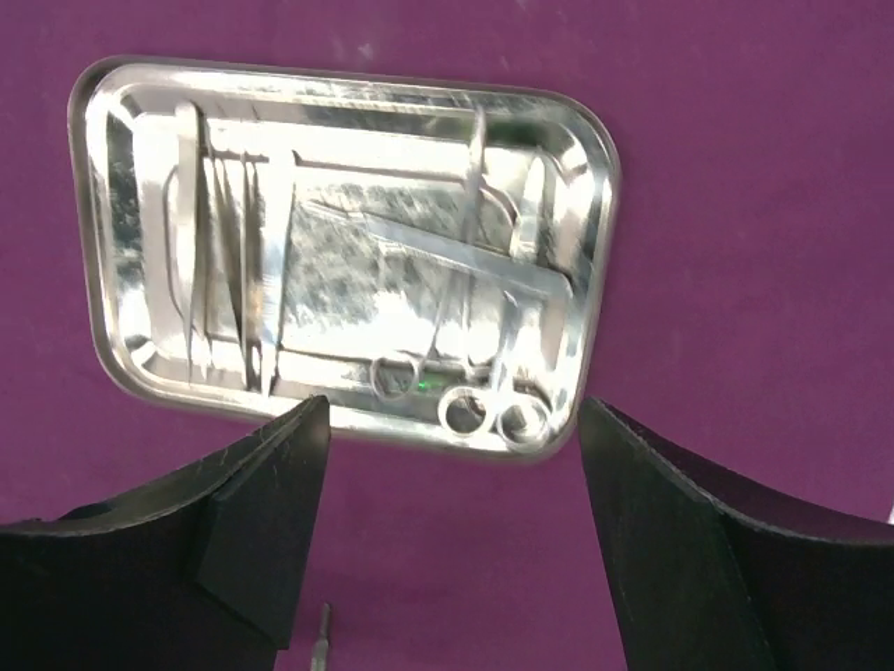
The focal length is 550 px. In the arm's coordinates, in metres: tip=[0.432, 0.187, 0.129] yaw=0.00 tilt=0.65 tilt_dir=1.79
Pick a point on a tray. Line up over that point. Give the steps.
Tray: pixel (383, 245)
Going straight down, the gripper lands at: (496, 325)
Gap right in the image: about -0.053 m
Gap up in the image: about 0.037 m
Image right, in the arm's axes = (cos(yaw), sin(yaw)) = (cos(0.00), sin(0.00)) = (1.000, 0.000)
Image up, in the arm's axes = (-sin(yaw), cos(yaw)) = (0.000, 1.000)
Move = gap right * image right + gap up * image up = -0.053 * (1.000, 0.000) + 0.037 * (0.000, 1.000) = (-0.053, 0.037) m
Goal = tip + move = (0.432, 0.187) + (-0.053, 0.037) = (0.379, 0.224) m
Distance to move = sqrt((-0.053)^2 + 0.037^2) = 0.065 m
Lined up before the move (within 0.02 m)? 0.065 >= 0.02, so no
